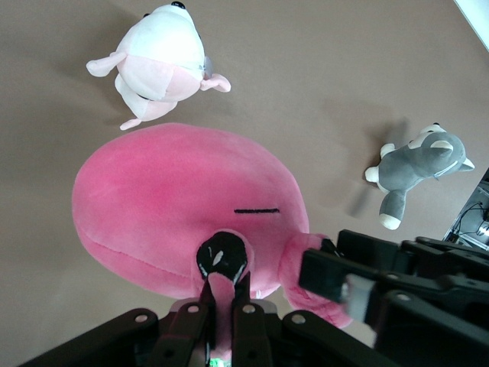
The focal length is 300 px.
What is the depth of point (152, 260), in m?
0.172
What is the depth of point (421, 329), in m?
0.116
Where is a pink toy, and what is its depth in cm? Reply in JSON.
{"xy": [182, 202], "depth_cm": 17.6}
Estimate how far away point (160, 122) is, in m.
0.499
